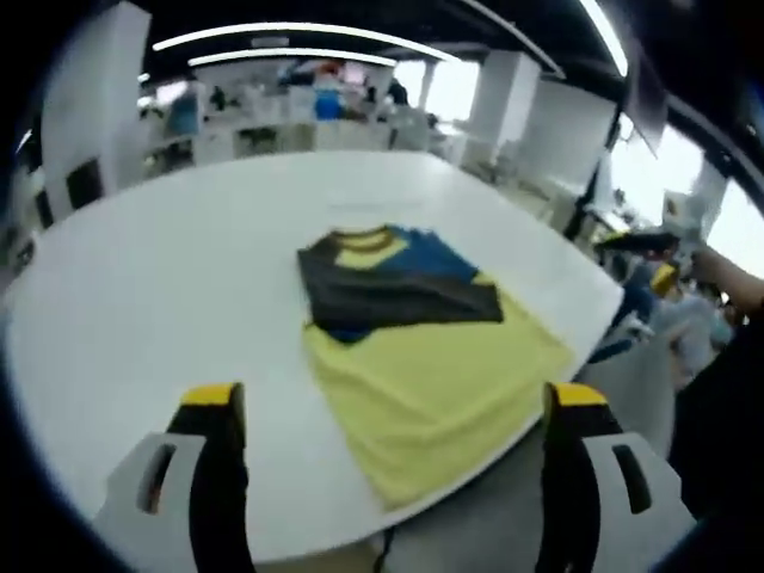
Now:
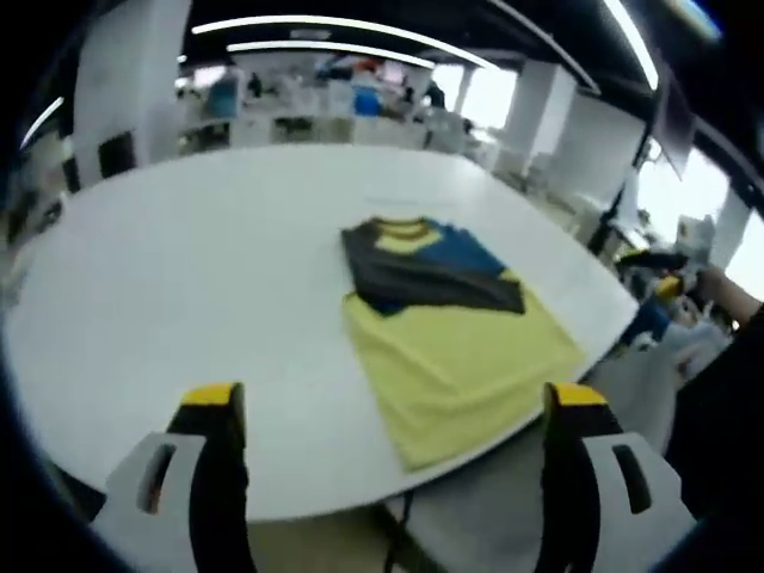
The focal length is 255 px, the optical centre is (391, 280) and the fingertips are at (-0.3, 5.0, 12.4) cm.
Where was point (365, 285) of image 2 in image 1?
[324, 312]
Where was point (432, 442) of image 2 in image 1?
[410, 478]
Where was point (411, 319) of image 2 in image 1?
[377, 344]
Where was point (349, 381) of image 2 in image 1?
[314, 420]
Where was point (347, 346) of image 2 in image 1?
[310, 380]
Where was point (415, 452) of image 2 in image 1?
[392, 490]
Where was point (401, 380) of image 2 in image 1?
[370, 413]
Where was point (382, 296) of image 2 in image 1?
[344, 321]
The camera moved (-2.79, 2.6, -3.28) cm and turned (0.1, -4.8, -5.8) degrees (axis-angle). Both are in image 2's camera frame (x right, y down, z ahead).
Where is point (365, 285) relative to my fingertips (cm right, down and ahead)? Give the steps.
Same point in image 1: (324, 312)
Lens distortion: too large to triangulate
Depth by eye ≈ 36.6 cm
Right of the camera = (x - centre x) * depth / focal length = (365 - 391) * 36.6 / 255 = -3.7 cm
Down from the camera = (y - centre y) * depth / focal length = (285 - 280) * 36.6 / 255 = 0.7 cm
From the fingertips = (right, down, depth) - fingertips = (-3.7, 0.7, 36.6) - (-0.3, 5.0, 12.4) = (-3.4, -4.3, 24.2) cm
If I closed now, would that point be between the fingertips? no
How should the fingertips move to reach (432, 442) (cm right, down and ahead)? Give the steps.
Same point in image 1: (410, 478)
Lens distortion: too large to triangulate
Depth by eye ≈ 23.0 cm
Right of the camera ≈ 4.4 cm
Down from the camera ≈ 17.2 cm
From the fingertips = (right, down, depth) - fingertips = (4.4, 17.2, 23.0) - (-0.3, 5.0, 12.4) = (4.7, 12.2, 10.6) cm
If I closed now, would that point be between the fingertips? no
